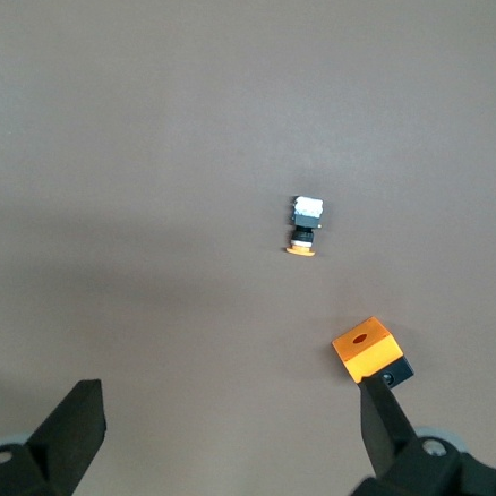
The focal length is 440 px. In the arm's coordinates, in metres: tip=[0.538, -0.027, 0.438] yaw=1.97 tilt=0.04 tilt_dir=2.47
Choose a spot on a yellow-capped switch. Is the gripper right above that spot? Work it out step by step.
Yellow-capped switch: at (367, 349)
Where the gripper would land: (239, 238)
Error right in the picture ≈ 0.160 m
Error up in the picture ≈ -0.137 m
Picture right, in the arm's axes = (cos(yaw), sin(yaw)) = (cos(1.97), sin(1.97)) = (-0.389, 0.921)
Picture up, in the arm's axes = (-sin(yaw), cos(yaw)) = (-0.921, -0.389)
Move = error right × picture right + error up × picture up = 0.160 × (-0.389, 0.921) + (-0.137) × (-0.921, -0.389) = (0.064, 0.201) m
New position = tip + move = (0.538, -0.027) + (0.064, 0.201) = (0.602, 0.174) m
Distance to move = √(0.064² + 0.201²) = 0.211 m
Lined up (within 0.02 m)? 0.211 ≥ 0.02, so no
